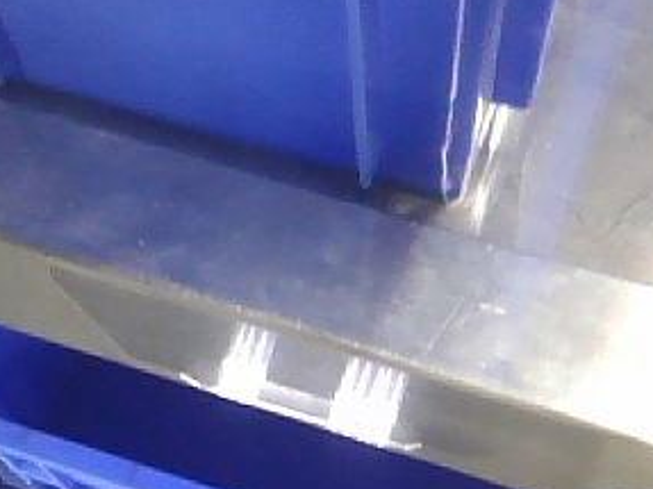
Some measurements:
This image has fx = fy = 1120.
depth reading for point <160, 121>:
29.8 cm
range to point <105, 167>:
27.6 cm
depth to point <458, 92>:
25.5 cm
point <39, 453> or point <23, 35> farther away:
point <39, 453>
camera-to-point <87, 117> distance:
29.7 cm
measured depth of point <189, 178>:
27.3 cm
